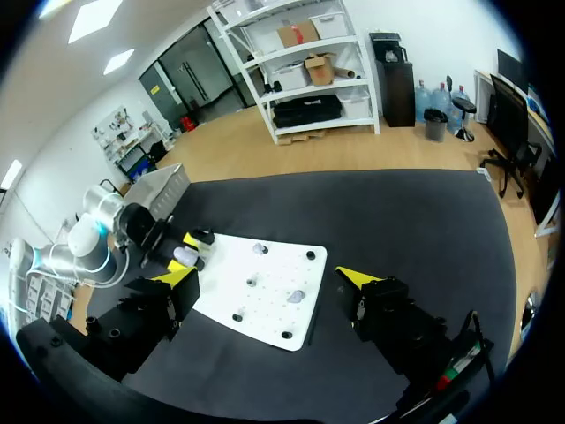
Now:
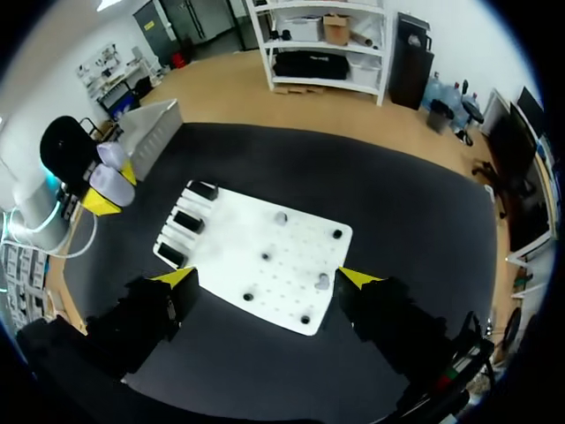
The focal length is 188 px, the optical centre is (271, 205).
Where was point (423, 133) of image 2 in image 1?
[423, 147]
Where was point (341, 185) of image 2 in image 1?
[316, 214]
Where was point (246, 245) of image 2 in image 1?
[235, 275]
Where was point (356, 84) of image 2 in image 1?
[351, 119]
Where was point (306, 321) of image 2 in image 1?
[289, 336]
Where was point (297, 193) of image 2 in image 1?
[278, 228]
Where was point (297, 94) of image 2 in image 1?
[299, 143]
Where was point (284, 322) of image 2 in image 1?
[270, 339]
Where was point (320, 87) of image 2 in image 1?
[320, 130]
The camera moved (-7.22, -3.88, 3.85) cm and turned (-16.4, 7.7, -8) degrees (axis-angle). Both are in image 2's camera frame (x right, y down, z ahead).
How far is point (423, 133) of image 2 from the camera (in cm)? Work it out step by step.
In image 1: (423, 147)
Lens distortion: too large to triangulate
Depth: about 119.2 cm
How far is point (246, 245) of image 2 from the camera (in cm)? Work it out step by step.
In image 1: (235, 275)
Lens distortion: small
Without the rotation = (235, 275) rotated by (16.4, -7.7, 8) degrees = (205, 213)
Shift in x = 205 - 246 = -41 px
Pixels from centre = 205 - 271 = -66 px
Depth = (focal length * move right - pixels from centre * move ahead) / shift = (188 * (-7.22) - (-66) * 3.85) / (-41) = (-1357.36 - (-254.1)) / (-41) = -1103.26 / (-41) = 26.9 cm
